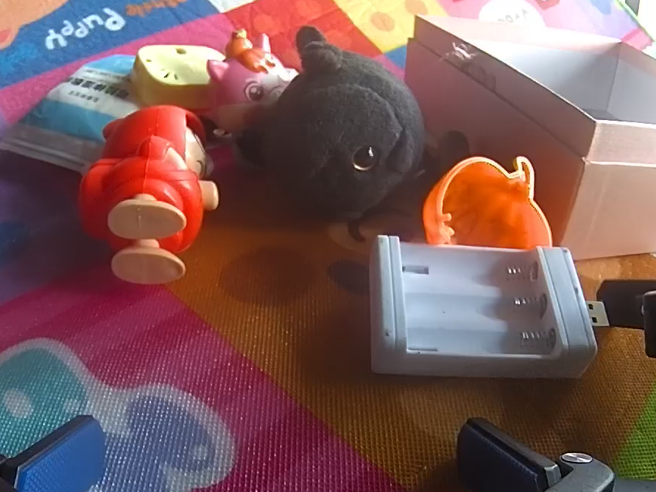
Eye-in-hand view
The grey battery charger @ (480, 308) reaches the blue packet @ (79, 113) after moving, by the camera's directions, 17.5 centimetres left, 10.0 centimetres up and 8.5 centimetres forward.
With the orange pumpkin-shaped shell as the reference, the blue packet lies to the left in the picture.
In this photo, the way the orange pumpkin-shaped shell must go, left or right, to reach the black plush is left.
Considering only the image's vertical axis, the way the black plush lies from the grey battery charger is up.
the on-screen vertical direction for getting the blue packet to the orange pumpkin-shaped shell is down
